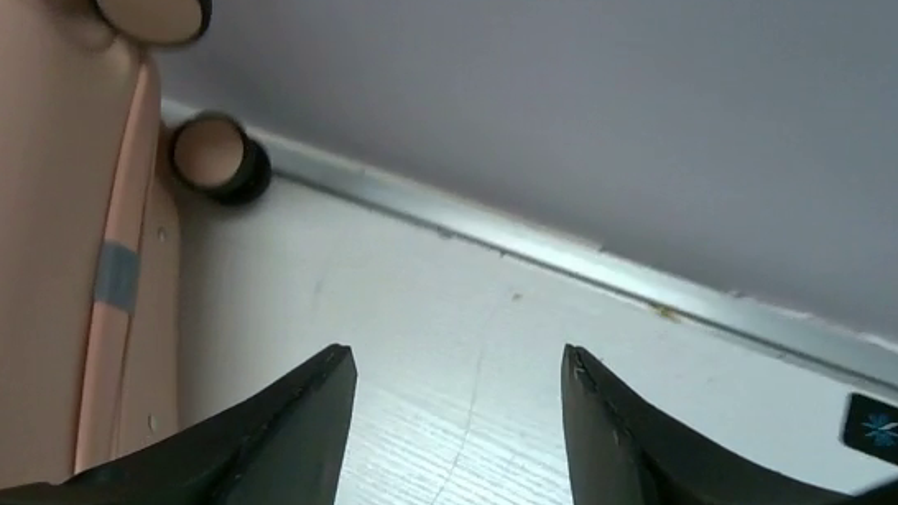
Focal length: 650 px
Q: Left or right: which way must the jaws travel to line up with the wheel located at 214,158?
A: left
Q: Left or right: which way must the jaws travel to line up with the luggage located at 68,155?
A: left
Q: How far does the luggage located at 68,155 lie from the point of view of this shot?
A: approximately 28.4 centimetres
